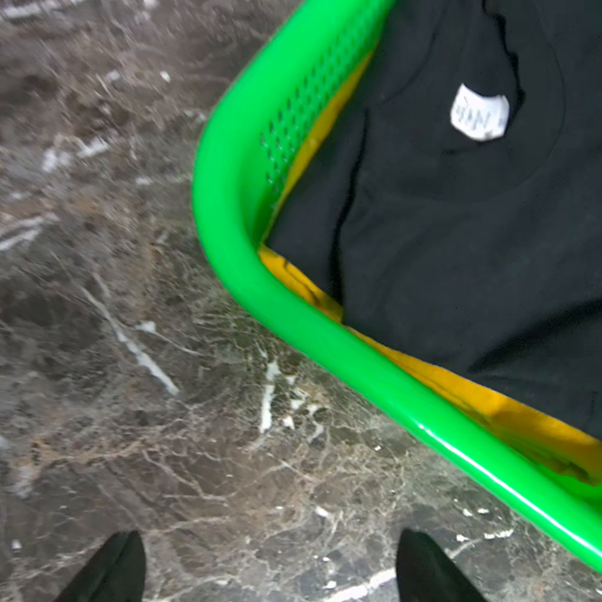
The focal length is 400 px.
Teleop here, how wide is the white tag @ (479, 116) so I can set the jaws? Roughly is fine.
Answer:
3 centimetres
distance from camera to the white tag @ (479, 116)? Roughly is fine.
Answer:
21 centimetres
